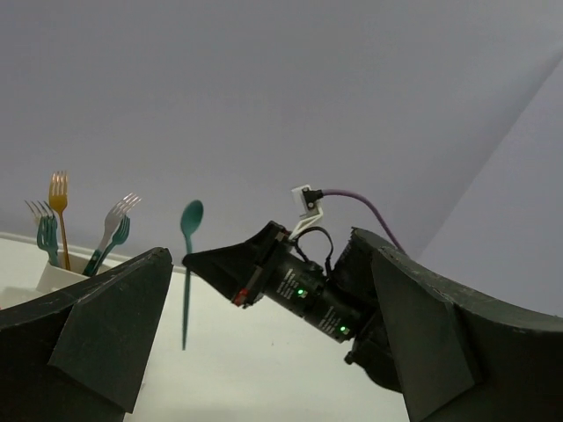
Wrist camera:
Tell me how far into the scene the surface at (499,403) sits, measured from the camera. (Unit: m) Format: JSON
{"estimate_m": 0.066}

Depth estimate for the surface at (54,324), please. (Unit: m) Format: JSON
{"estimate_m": 0.074}

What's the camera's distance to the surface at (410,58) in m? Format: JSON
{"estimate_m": 0.748}

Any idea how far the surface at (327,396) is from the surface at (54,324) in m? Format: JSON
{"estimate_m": 0.709}

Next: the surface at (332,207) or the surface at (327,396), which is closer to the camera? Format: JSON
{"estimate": "surface at (327,396)"}

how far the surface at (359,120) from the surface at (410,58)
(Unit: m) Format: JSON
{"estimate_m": 0.169}

